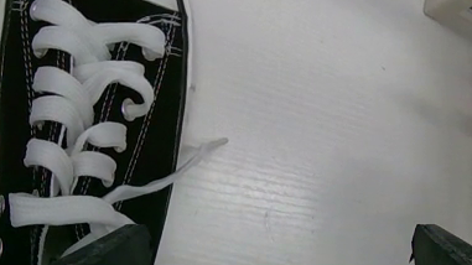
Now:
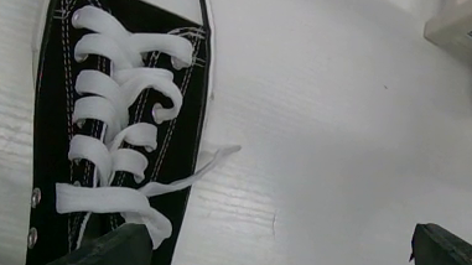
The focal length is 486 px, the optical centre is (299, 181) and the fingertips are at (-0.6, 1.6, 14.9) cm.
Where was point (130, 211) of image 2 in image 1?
[92, 221]
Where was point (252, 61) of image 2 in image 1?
[236, 47]
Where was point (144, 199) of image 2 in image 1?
[109, 207]
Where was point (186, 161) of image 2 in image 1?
[166, 158]
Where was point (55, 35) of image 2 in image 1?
[14, 29]
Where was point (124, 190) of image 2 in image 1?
[86, 199]
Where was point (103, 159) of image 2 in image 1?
[62, 165]
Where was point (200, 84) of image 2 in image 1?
[177, 75]
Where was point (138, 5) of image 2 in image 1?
out of view
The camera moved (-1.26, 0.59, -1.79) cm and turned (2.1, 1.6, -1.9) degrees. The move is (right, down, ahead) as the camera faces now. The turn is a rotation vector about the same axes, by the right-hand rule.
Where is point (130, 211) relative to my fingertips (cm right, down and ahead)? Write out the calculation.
In image 1: (92, 221)
Lens distortion: small
Corrected for the turn = (92, 221) rotated by (-2.1, -1.6, 1.9) degrees = (73, 232)
Disparity in x = 73 − 130 = -57 px
Pixels from centre = 73 − 299 = -226 px
Depth = (focal length × move right − pixels from centre × move ahead) / disparity = (486 × (-1.26) − (-226) × (-1.79)) / (-57) = (-612.36 − 404.54) / (-57) = -1016.9 / (-57) = 17.8 cm
Right of the camera = (x − centre x) × depth / focal length = (130 − 299) × 17.8 / 486 = -6.2 cm
Down from the camera = (y − centre y) × depth / focal length = (211 − 181) × 17.8 / 486 = 1.1 cm
Offset = (right, down, depth) − fingertips = (-6.2, 1.1, 17.8) − (-0.6, 1.6, 14.9) = (-5.6, -0.5, 2.9) cm
Between the fingers? no
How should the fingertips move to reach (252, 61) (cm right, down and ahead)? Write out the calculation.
In image 1: (236, 47)
Lens distortion: small
Corrected for the turn = (236, 47) rotated by (-2.1, -1.6, 1.9) degrees = (227, 63)
Disparity in x = 227 − 252 = -25 px
Pixels from centre = 227 − 299 = -72 px
Depth = (focal length × move right − pixels from centre × move ahead) / disparity = (486 × (-1.26) − (-72) × (-1.79)) / (-25) = (-612.36 − 128.88) / (-25) = -741.24 / (-25) = 29.6 cm
Right of the camera = (x − centre x) × depth / focal length = (252 − 299) × 29.6 / 486 = -2.9 cm
Down from the camera = (y − centre y) × depth / focal length = (61 − 181) × 29.6 / 486 = -7.3 cm
Offset = (right, down, depth) − fingertips = (-2.9, -7.3, 29.6) − (-0.6, 1.6, 14.9) = (-2.3, -8.9, 14.7) cm
Between the fingers? no
